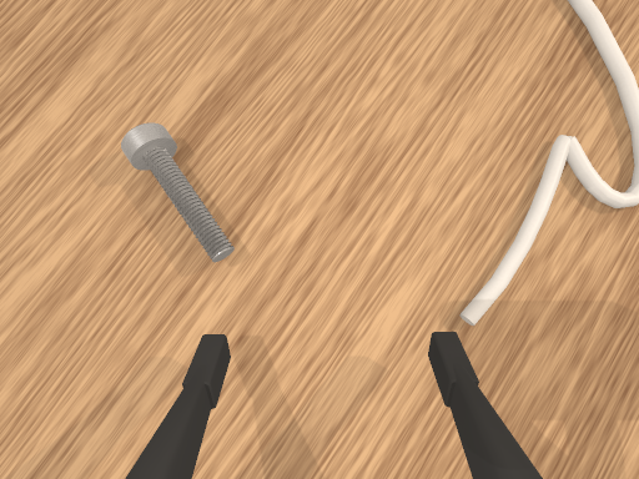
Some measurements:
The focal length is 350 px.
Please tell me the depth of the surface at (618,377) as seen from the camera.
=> 13.7 cm
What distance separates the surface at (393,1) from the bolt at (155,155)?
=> 13.0 cm
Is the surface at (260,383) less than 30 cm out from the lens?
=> yep
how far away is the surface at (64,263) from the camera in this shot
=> 14.3 cm
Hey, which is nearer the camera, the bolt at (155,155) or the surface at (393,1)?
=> the bolt at (155,155)
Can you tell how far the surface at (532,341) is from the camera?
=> 13.9 cm
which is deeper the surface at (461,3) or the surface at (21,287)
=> the surface at (461,3)
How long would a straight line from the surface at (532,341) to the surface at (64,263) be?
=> 19.1 cm
